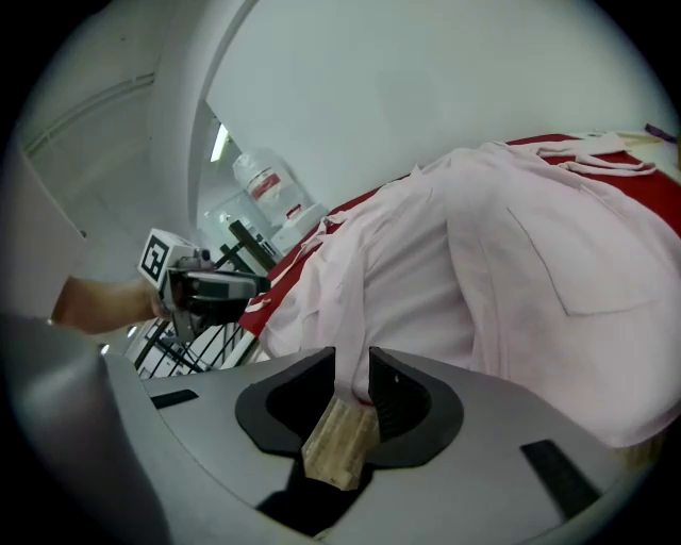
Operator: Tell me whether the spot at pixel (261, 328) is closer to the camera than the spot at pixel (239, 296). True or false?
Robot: False
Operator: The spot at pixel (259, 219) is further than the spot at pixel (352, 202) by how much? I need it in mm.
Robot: 3107
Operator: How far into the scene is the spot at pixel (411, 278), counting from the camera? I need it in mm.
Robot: 178
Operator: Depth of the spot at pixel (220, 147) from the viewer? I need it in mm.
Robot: 2287
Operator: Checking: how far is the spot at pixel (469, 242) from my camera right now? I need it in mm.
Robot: 161
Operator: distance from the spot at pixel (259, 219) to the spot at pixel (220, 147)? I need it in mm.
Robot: 1985
